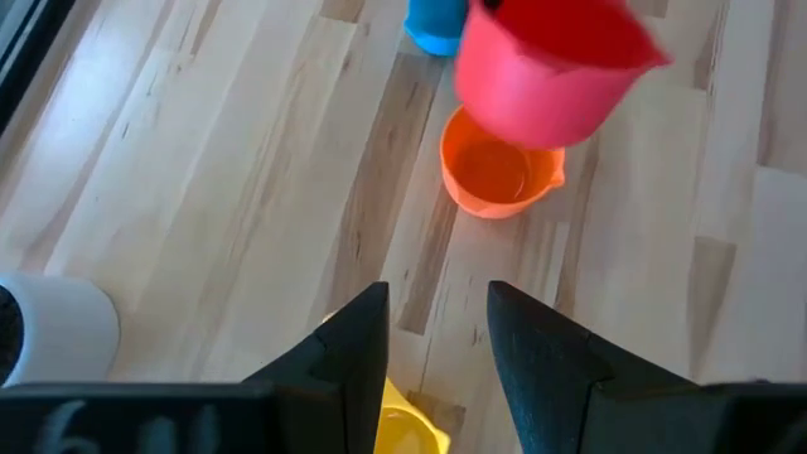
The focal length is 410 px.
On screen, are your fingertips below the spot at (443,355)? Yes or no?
No

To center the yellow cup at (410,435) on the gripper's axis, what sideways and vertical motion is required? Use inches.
0.3 inches left / 7.0 inches down

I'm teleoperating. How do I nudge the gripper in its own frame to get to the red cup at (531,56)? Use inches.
1.4 inches right / 2.5 inches up / 2.5 inches forward

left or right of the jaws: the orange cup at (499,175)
Right

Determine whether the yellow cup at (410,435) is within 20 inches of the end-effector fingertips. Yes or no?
Yes

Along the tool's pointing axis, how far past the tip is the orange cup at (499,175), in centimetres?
~23.1 centimetres

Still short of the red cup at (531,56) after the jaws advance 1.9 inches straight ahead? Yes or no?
Yes

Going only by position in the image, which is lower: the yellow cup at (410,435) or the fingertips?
The yellow cup at (410,435)

